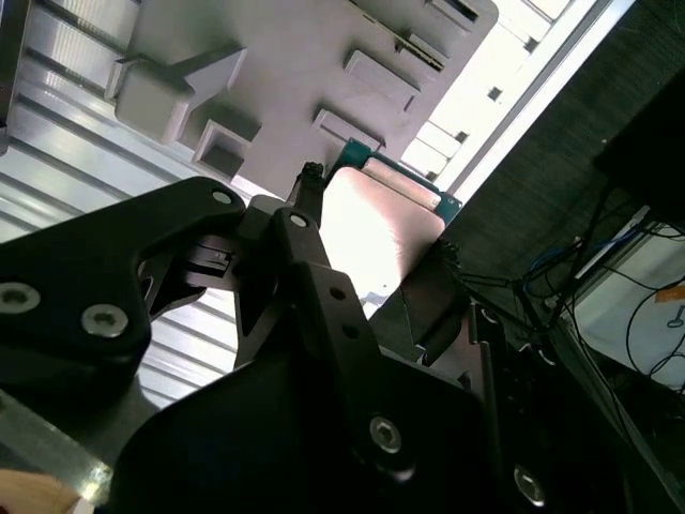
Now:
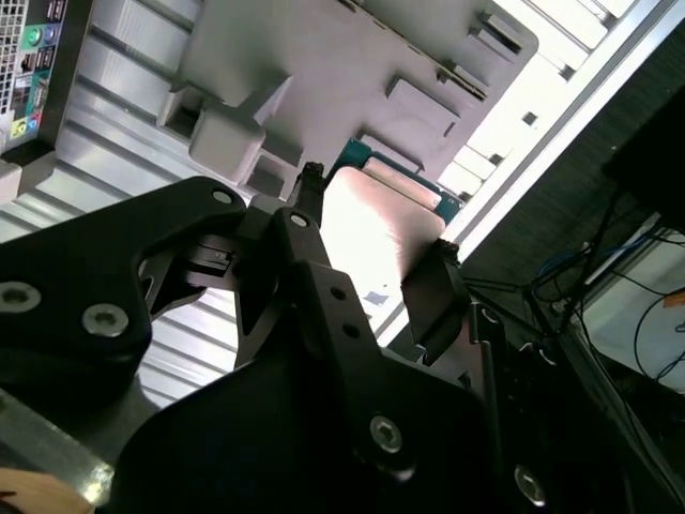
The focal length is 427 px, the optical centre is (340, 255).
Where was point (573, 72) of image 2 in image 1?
[536, 44]
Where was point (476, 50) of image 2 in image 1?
[433, 19]
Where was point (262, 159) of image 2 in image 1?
[219, 135]
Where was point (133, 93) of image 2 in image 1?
[86, 68]
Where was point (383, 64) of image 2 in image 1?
[340, 36]
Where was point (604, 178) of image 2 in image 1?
[595, 172]
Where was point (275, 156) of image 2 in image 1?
[232, 133]
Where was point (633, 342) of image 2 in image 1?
[624, 337]
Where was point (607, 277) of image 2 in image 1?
[598, 272]
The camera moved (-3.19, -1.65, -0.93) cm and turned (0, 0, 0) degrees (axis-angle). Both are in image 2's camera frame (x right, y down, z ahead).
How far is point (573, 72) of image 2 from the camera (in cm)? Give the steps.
In image 1: (536, 44)
Lens distortion: small
With the camera's turn undone = (536, 44) rotated by (0, 0, 0) degrees = (536, 44)
Shift in x = 536 - 573 = -37 px
Pixels from centre = 536 - 340 = 196 px
Depth = (focal length * move right - pixels from centre * move ahead) / shift = (427 * (-3.19) - 196 * (-0.93)) / (-37) = (-1362.13 - (-182.28)) / (-37) = -1179.85 / (-37) = 31.9 cm
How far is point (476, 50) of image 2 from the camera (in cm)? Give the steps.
In image 1: (433, 19)
Lens distortion: small
With the camera's turn undone = (433, 19) rotated by (0, 0, 0) degrees = (433, 19)
Shift in x = 433 - 476 = -43 px
Pixels from centre = 433 - 340 = 93 px
Depth = (focal length * move right - pixels from centre * move ahead) / shift = (427 * (-3.19) - 93 * (-0.93)) / (-43) = (-1362.13 - (-86.49)) / (-43) = -1275.64 / (-43) = 29.7 cm
